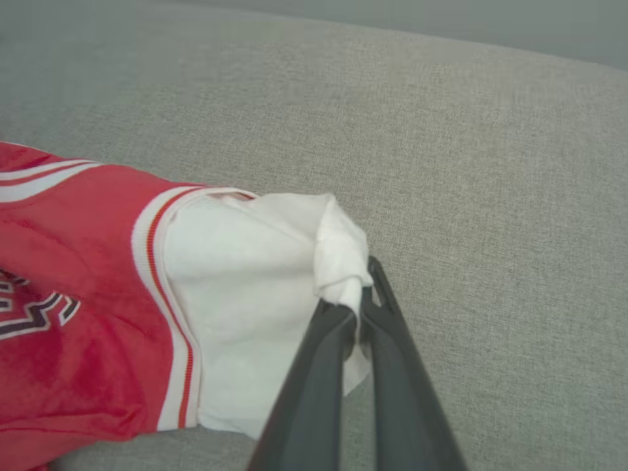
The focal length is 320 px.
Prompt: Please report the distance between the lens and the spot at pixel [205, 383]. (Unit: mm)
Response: 149 mm

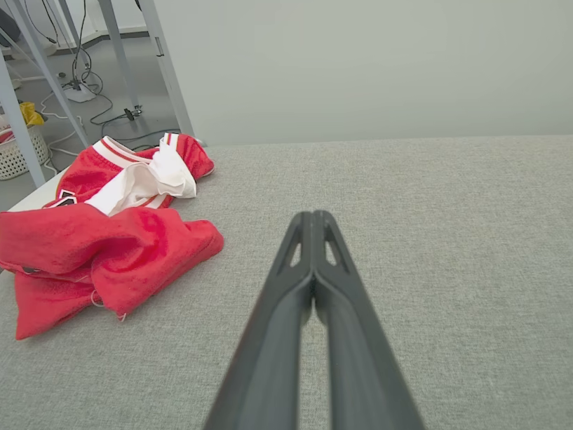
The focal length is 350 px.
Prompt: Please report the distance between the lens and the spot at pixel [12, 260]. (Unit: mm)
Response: 241 mm

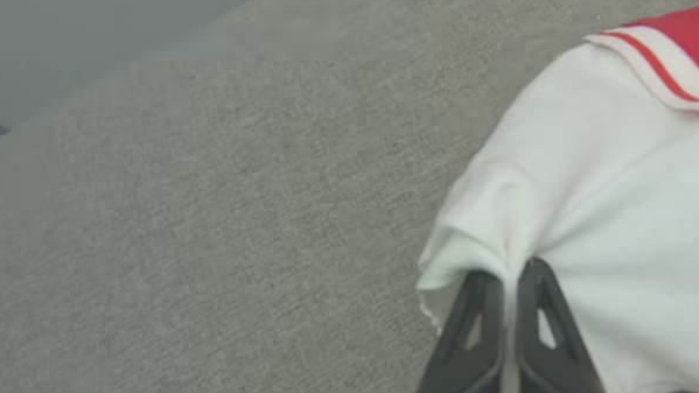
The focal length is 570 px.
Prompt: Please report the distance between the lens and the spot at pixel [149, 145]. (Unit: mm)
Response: 277 mm

